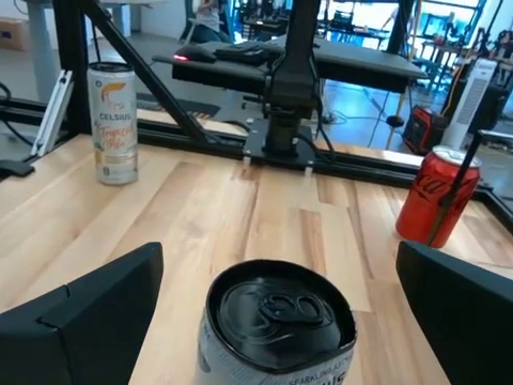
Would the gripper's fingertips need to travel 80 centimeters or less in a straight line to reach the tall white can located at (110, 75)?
Yes
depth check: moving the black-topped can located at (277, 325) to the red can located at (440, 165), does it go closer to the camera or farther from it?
Farther
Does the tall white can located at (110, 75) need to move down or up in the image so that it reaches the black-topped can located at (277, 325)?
Down
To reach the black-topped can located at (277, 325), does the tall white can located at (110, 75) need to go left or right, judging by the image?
Right
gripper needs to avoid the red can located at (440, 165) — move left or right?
Left
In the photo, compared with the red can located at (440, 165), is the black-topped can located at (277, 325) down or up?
Down
